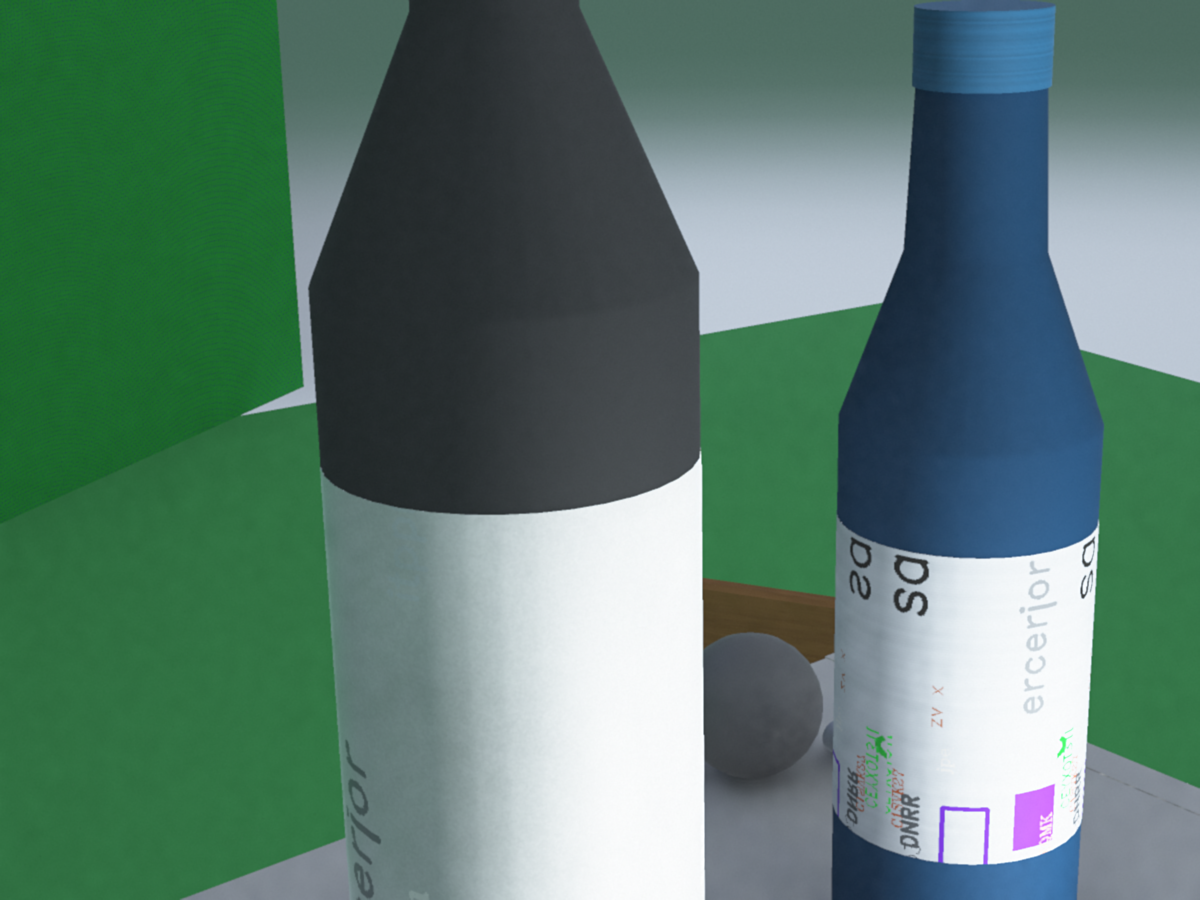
### Tell me how far into the scene the ball at (758, 705) sits, measured from the camera. No need to be exact.
It's 55 centimeters away.

### Tell me how far into the scene the bottle at (967, 504) sits, measured from the camera. No need to be exact.
It's 42 centimeters away.

### Tell me how far into the scene the spot at pixel (476, 783) sits, measured from the camera. No need to be exact.
It's 37 centimeters away.

### Tell me how far into the scene the spot at pixel (988, 95) sits, measured from the camera. No need to be exact.
It's 41 centimeters away.

### Tell me how far into the scene the spot at pixel (153, 766) sits, measured from the camera. No need to be exact.
It's 348 centimeters away.

### Tell me how far into the scene the spot at pixel (1152, 889) sits, measured from the camera. No need to be exact.
It's 51 centimeters away.

